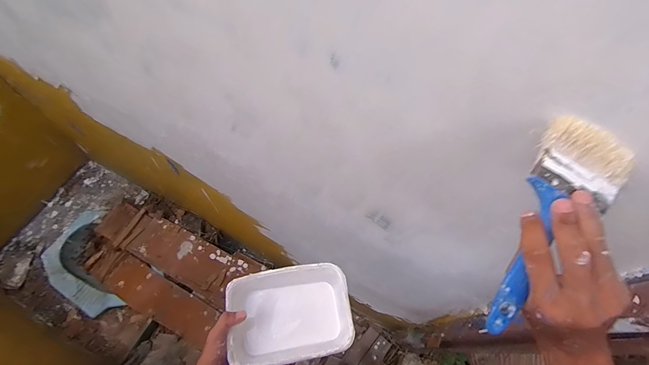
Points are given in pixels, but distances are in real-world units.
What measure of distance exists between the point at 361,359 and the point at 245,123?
1146mm

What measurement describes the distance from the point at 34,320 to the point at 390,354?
1421 millimetres

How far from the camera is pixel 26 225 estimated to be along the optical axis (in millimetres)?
1467

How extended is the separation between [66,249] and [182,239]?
0.51m

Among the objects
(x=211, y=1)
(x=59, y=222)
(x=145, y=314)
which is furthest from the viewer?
(x=59, y=222)

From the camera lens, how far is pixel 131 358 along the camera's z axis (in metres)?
1.30

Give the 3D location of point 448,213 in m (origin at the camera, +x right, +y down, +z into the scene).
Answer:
(0.185, 0.046, 0.492)

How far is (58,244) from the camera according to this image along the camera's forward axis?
56.70 inches

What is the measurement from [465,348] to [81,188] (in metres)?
1.71

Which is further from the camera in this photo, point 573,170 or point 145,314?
point 145,314

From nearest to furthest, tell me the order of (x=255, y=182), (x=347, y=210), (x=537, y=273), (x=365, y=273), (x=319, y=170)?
1. (x=537, y=273)
2. (x=319, y=170)
3. (x=347, y=210)
4. (x=255, y=182)
5. (x=365, y=273)

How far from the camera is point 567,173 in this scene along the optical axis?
284mm

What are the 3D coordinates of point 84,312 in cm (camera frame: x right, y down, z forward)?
(-96.2, 52.0, 132.7)

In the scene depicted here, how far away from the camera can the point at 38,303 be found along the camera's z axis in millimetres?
1325

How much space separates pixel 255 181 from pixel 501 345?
68.7 cm

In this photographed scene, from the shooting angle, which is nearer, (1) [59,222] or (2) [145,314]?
(2) [145,314]

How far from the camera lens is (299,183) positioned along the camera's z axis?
0.67 m

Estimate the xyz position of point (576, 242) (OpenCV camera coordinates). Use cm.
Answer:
(19.0, 4.5, 25.0)

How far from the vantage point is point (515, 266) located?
0.931 feet

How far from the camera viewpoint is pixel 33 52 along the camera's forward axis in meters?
0.75

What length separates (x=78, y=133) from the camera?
4.716 ft

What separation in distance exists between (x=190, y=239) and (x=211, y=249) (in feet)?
0.32

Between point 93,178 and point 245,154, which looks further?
point 93,178
